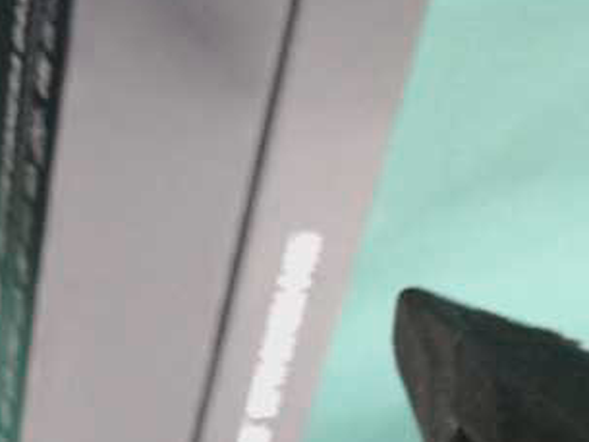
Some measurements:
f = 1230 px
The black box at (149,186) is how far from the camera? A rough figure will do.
Depth: 18 cm.

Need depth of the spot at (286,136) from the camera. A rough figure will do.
Depth: 19 cm.

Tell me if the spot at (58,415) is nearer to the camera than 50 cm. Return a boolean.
True

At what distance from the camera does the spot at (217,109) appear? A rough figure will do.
18 cm, roughly.

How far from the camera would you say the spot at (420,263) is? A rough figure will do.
33 cm, roughly.

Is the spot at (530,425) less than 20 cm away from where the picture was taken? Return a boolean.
True

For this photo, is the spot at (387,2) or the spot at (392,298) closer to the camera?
That's the spot at (387,2).

